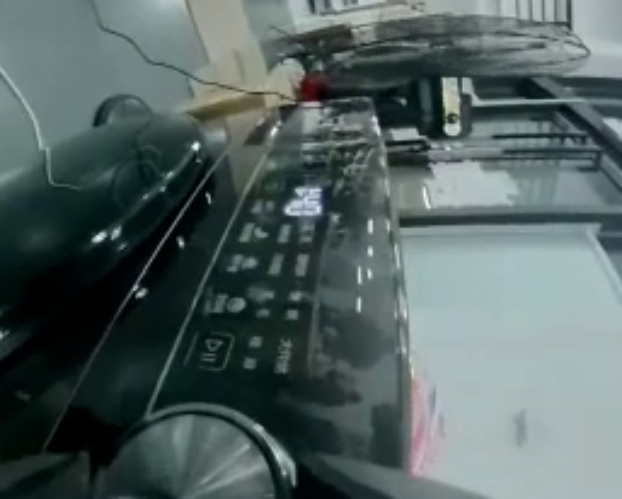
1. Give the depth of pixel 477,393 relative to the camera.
It's 0.926 m away.
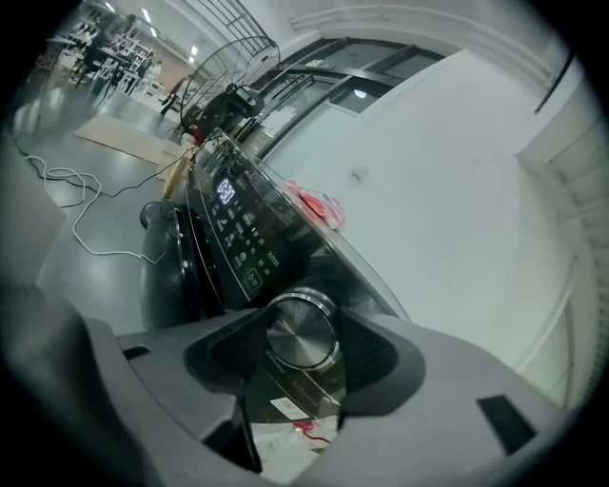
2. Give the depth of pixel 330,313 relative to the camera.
It's 0.092 m away.
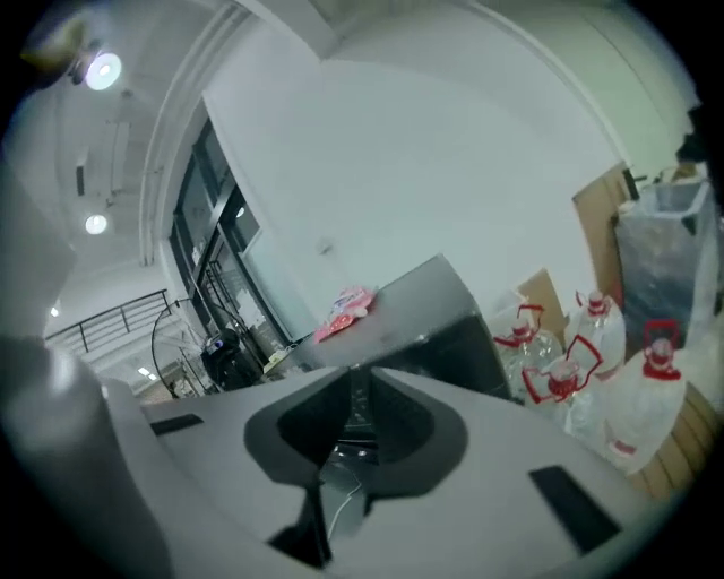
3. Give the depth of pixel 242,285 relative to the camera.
It's 2.003 m away.
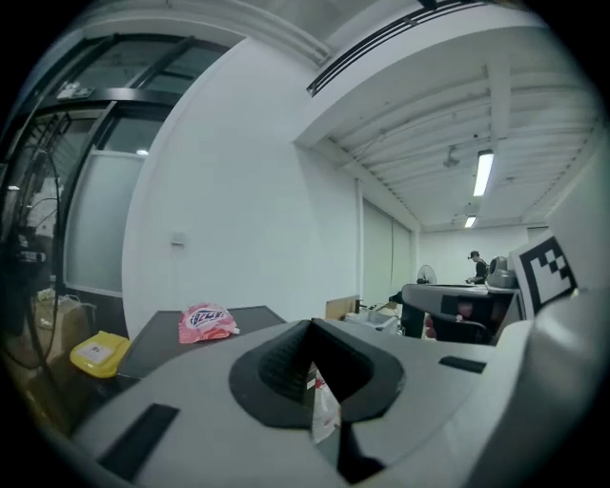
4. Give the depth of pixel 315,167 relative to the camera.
It's 1.504 m away.
